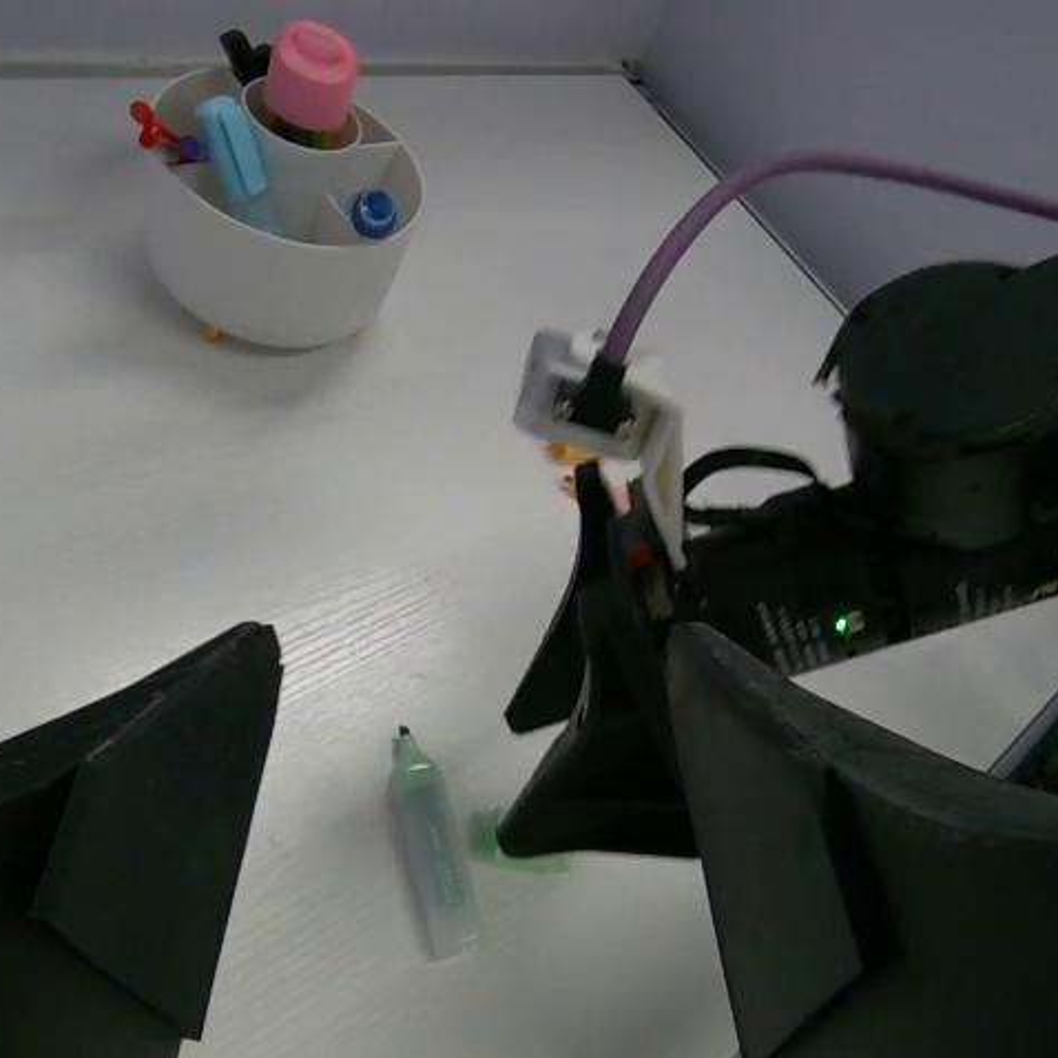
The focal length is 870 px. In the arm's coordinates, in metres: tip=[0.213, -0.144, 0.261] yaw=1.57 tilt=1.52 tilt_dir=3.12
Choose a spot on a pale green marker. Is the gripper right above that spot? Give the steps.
Pale green marker: pixel (437, 857)
Going straight down, the gripper lands at: (255, 935)
Gap right in the image ≈ 0.071 m
Gap up in the image ≈ 0.036 m
Image right, in the arm's axes = (cos(yaw), sin(yaw)) = (cos(1.57), sin(1.57)) = (0.001, 1.000)
Image up, in the arm's axes = (-sin(yaw), cos(yaw)) = (-1.000, 0.001)
Move = gap right × image right + gap up × image up = 0.071 × (0.001, 1.000) + 0.036 × (-1.000, 0.001) = (-0.036, 0.071) m
Target = tip + move = (0.213, -0.144) + (-0.036, 0.071) = (0.177, -0.073) m
Distance to move = √((-0.036)² + 0.071²) = 0.080 m
Lined up (within 0.02 m)? 0.080 ≥ 0.02, so no
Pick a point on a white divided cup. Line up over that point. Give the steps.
White divided cup: pixel (308, 282)
Going straight down, the gripper lands at: (255, 935)
Gap right in the image ≈ -0.033 m (measured parallel to the ground, though from here the point appears right of the landing spot)
Gap up in the image ≈ 0.306 m
Image right, in the arm's axes = (cos(yaw), sin(yaw)) = (cos(1.57), sin(1.57)) = (0.001, 1.000)
Image up, in the arm's axes = (-sin(yaw), cos(yaw)) = (-1.000, 0.001)
Move = gap right × image right + gap up × image up = -0.033 × (0.001, 1.000) + 0.306 × (-1.000, 0.001) = (-0.306, -0.033) m
Target = tip + move = (0.213, -0.144) + (-0.306, -0.033) = (-0.093, -0.177) m
Distance to move = √((-0.306)² + (-0.033)²) = 0.308 m
Lined up to begin with (within 0.02 m)? 0.308 ≥ 0.02, so no
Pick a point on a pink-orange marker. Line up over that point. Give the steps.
Pink-orange marker: pixel (313, 71)
Going straight down, the gripper lands at: (255, 935)
Gap right in the image ≈ -0.055 m (measured parallel to the ground, though from here the point appears right of the landing spot)
Gap up in the image ≈ 0.358 m
Image right, in the arm's axes = (cos(yaw), sin(yaw)) = (cos(1.57), sin(1.57)) = (0.001, 1.000)
Image up, in the arm's axes = (-sin(yaw), cos(yaw)) = (-1.000, 0.001)
Move = gap right × image right + gap up × image up = -0.055 × (0.001, 1.000) + 0.358 × (-1.000, 0.001) = (-0.358, -0.055) m
Target = tip + move = (0.213, -0.144) + (-0.358, -0.055) = (-0.145, -0.199) m
Distance to move = √((-0.358)² + (-0.055)²) = 0.362 m
Lined up to begin with (within 0.02 m)? 0.362 ≥ 0.02, so no
